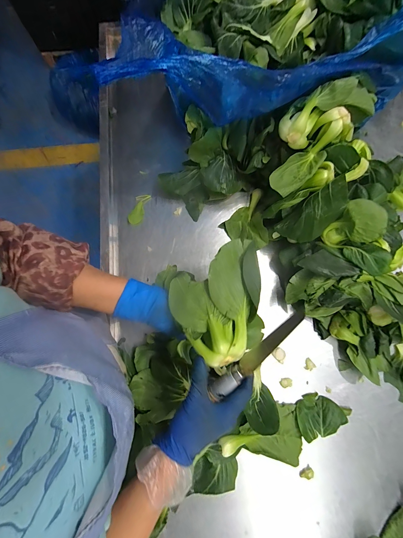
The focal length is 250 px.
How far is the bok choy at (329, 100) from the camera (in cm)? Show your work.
Opposite edges: (278, 131), (374, 90)
Physical size: about 16.9 cm
Size in pixels = sqrt((374 - 278)^2 + (131 - 90)^2) = 104 px
Distance from the camera = focal length * physical size / size in pixels = 250 * 16.9 / 104 = 40.6 cm
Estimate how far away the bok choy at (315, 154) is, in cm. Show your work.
Opposite edges: (348, 112), (275, 190)
Physical size: about 18.0 cm
Size in pixels = sqrt((348 - 275)^2 + (190 - 112)^2) = 107 px
Distance from the camera = focal length * physical size / size in pixels = 250 * 18.0 / 107 = 42.1 cm
